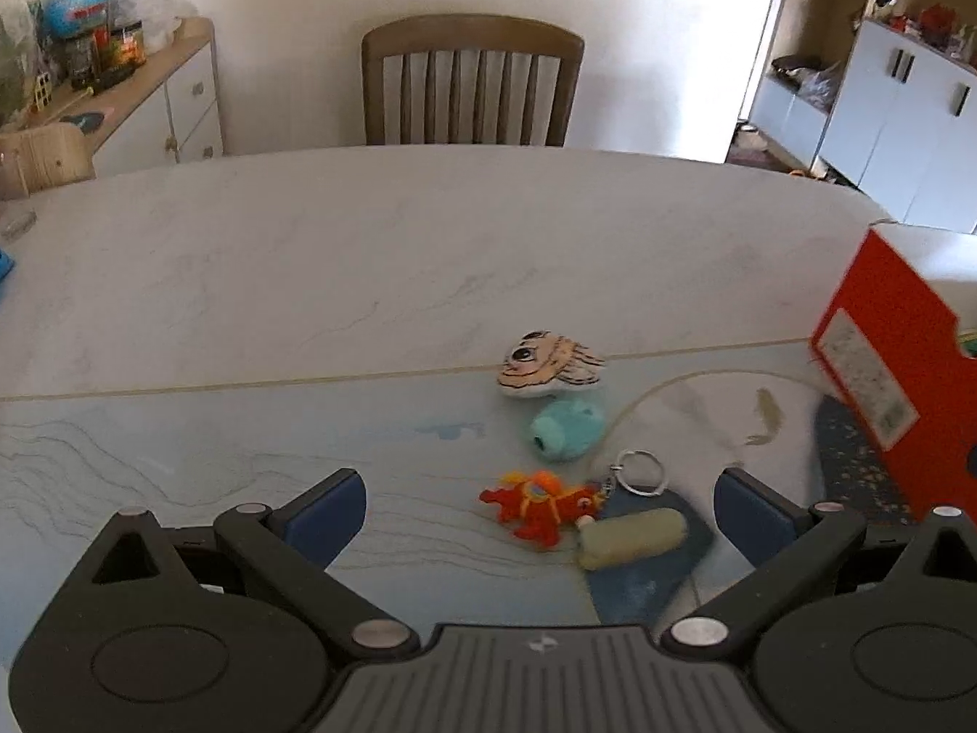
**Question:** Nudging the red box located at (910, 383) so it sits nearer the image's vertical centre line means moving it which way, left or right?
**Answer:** Left.

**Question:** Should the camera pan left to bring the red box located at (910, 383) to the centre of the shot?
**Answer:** No.

